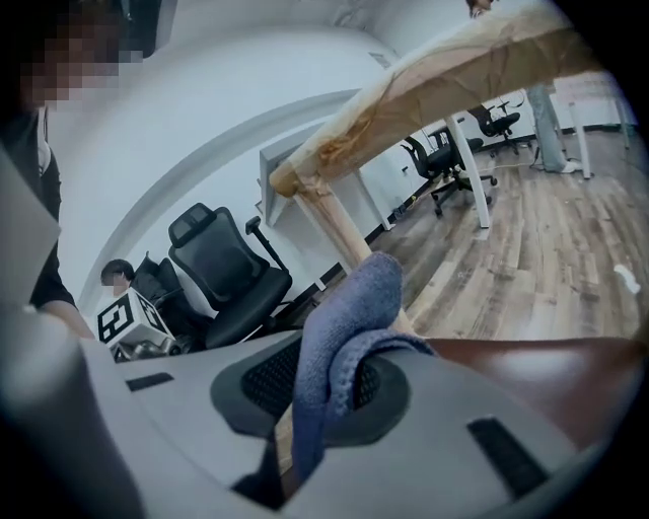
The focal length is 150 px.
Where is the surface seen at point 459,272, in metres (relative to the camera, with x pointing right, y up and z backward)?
(0.701, -0.061, -0.595)

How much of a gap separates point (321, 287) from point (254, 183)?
3.327 ft

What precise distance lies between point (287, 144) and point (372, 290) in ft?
0.815

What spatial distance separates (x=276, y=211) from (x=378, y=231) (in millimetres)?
1200

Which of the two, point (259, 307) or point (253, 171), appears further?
point (253, 171)

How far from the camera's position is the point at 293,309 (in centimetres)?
127.2

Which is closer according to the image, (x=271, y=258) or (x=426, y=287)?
(x=426, y=287)

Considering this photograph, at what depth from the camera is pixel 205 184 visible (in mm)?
947

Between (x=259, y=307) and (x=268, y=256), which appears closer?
(x=259, y=307)

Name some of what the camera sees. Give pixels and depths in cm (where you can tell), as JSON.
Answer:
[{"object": "seat", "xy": [548, 365]}, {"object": "cloth", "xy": [350, 314], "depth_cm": 7.6}]

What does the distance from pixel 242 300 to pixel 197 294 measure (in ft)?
1.808

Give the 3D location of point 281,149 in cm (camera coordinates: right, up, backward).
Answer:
(-5.6, 17.2, -20.6)

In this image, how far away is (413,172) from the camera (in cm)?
158.4

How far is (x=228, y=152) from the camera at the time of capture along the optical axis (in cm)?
96.6

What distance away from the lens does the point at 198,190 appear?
934mm

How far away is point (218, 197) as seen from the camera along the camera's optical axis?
99.8 cm

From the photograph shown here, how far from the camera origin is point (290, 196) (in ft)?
0.401

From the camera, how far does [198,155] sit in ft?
2.675
